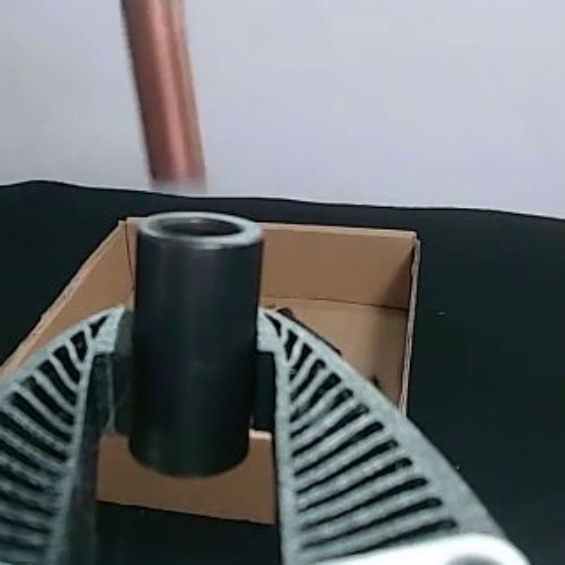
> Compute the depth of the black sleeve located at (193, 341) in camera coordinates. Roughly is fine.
roughly 0.12 metres
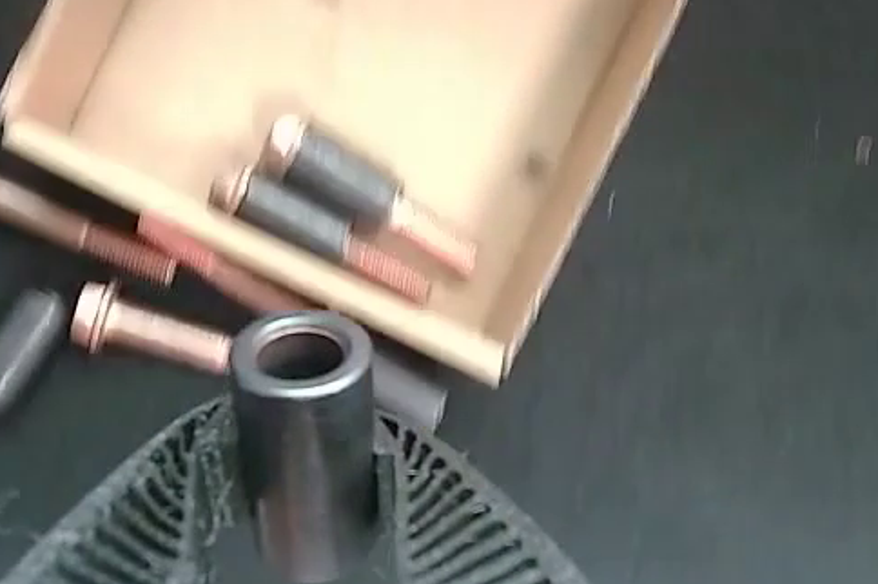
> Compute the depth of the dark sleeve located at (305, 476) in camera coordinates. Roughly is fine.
roughly 0.11 metres
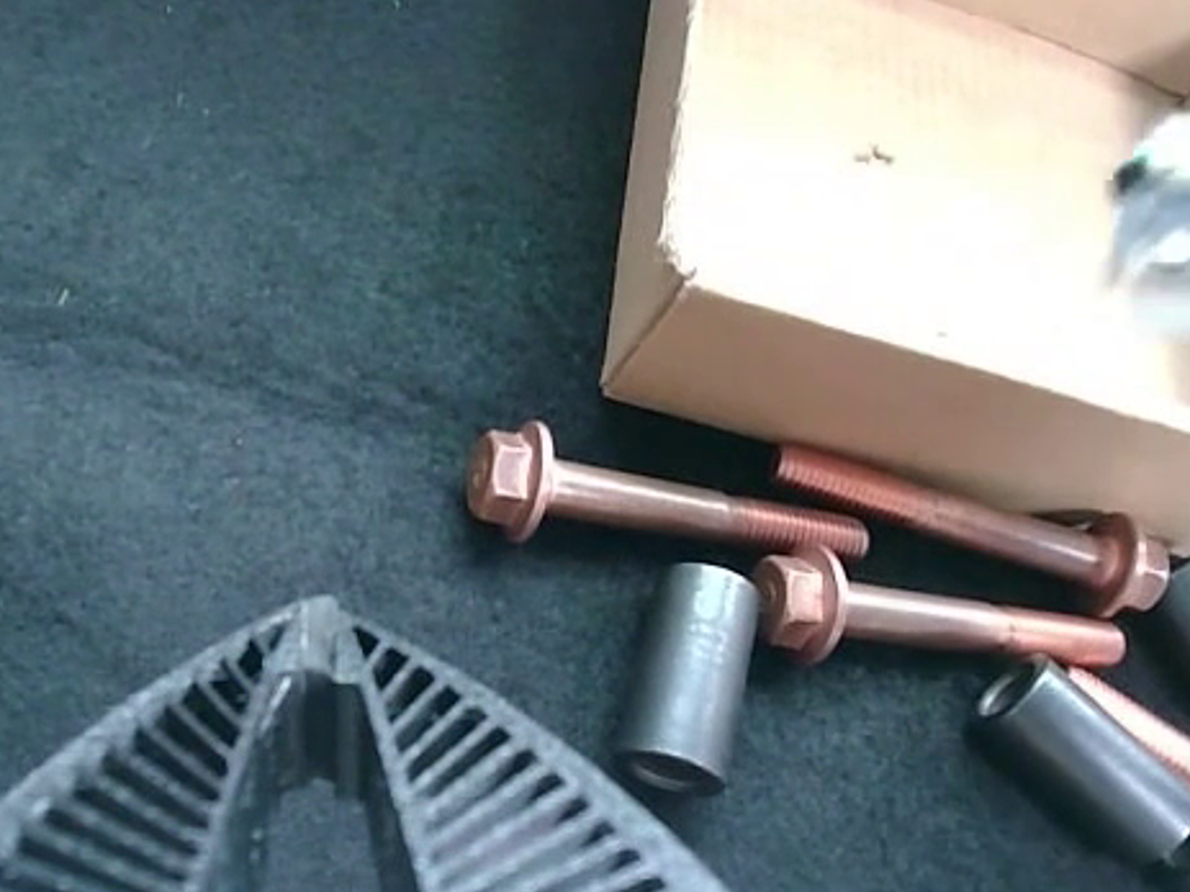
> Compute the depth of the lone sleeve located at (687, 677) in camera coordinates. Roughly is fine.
roughly 0.18 metres
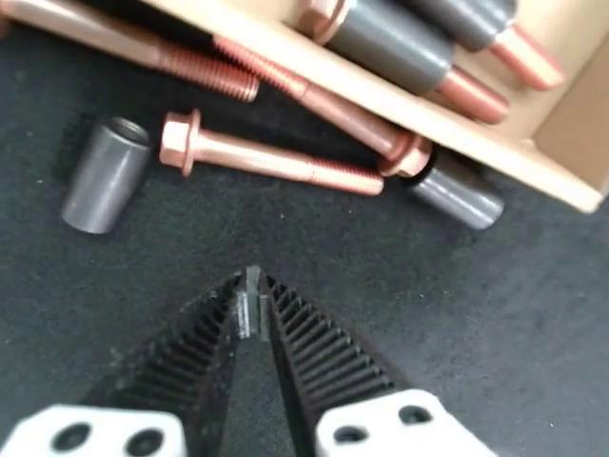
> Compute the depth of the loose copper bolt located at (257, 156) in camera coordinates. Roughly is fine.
roughly 0.13 metres
